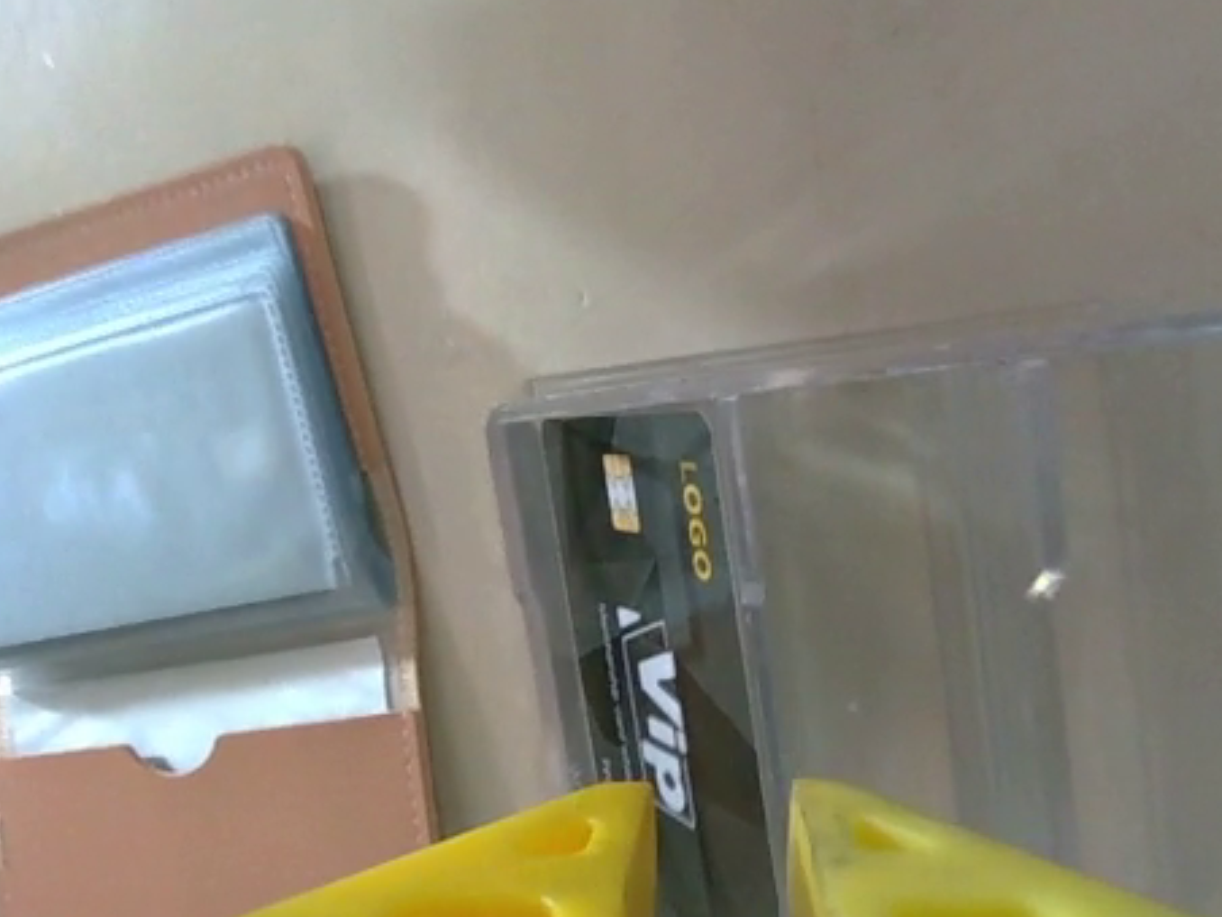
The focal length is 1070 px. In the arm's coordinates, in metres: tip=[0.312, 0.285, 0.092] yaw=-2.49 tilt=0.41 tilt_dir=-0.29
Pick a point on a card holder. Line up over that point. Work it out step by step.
Card holder: at (123, 858)
Spot straight below the gripper: (829, 625)
Gap right in the image ≈ -0.137 m
Gap up in the image ≈ -0.060 m
Image right, in the arm's axes = (cos(yaw), sin(yaw)) = (cos(-2.49), sin(-2.49)) = (-0.795, -0.606)
Image up, in the arm's axes = (-sin(yaw), cos(yaw)) = (0.606, -0.795)
Move = gap right × image right + gap up × image up = -0.137 × (-0.795, -0.606) + (-0.060) × (0.606, -0.795) = (0.073, 0.131) m
Goal = tip + move = (0.312, 0.285) + (0.073, 0.131) = (0.385, 0.416) m
Length of the move = √(0.073² + 0.131²) = 0.150 m
Lined up already (within 0.02 m)? 0.150 ≥ 0.02, so no
